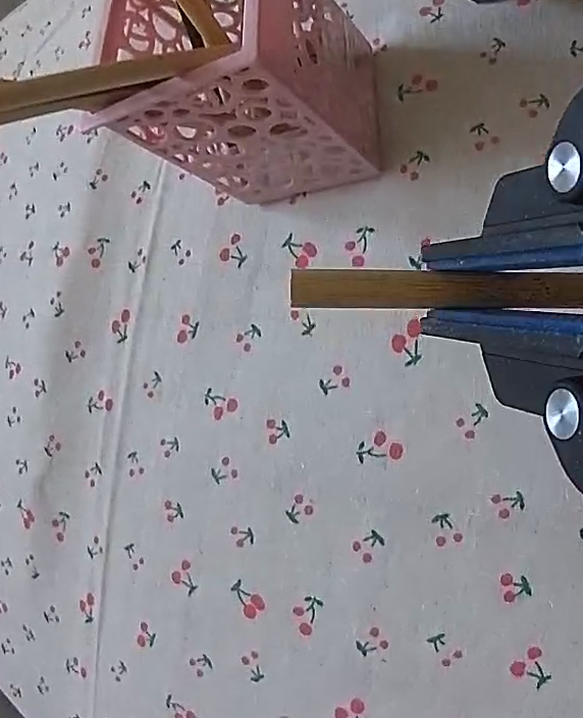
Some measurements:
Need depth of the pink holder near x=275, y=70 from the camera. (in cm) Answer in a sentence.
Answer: From where the picture was taken, the pink holder near x=275, y=70 is about 18.0 centimeters away.
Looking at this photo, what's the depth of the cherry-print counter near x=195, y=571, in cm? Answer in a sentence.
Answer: The estimated depth of the cherry-print counter near x=195, y=571 from the camera is 27.4 centimeters.
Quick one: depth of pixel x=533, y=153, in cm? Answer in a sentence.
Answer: In camera coordinates, pixel x=533, y=153 has a depth of 22.0 centimeters.
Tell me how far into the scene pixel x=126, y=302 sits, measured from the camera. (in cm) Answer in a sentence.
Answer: In this image, the depth of pixel x=126, y=302 is roughly 31.9 centimeters.
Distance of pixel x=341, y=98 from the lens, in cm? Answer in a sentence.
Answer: The camera sees pixel x=341, y=98 at a depth of 22.5 centimeters.
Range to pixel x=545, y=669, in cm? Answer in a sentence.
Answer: Seen from the camera, pixel x=545, y=669 lies at a depth of 19.1 centimeters.
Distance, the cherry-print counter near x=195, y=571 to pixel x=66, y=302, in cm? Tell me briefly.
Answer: Straight-line distance, the cherry-print counter near x=195, y=571 to pixel x=66, y=302: 16.3 centimeters.
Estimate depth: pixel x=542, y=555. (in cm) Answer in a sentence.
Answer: From the viewpoint of this photo, pixel x=542, y=555 is 19.9 centimeters away.
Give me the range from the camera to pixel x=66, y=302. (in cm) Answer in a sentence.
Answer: Seen from the camera, pixel x=66, y=302 lies at a depth of 33.5 centimeters.
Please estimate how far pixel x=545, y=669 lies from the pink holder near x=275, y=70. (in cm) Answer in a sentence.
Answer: From pixel x=545, y=669 to the pink holder near x=275, y=70 it is 22.2 centimeters.
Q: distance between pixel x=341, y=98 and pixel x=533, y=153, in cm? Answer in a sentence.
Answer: The segment joining pixel x=341, y=98 and pixel x=533, y=153 has a length of 7.7 centimeters.
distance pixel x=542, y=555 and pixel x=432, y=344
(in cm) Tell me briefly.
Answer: Straight-line distance, pixel x=542, y=555 to pixel x=432, y=344: 8.8 centimeters.
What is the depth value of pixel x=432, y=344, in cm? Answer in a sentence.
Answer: Relative to the camera, pixel x=432, y=344 sits at a depth of 23.2 centimeters.
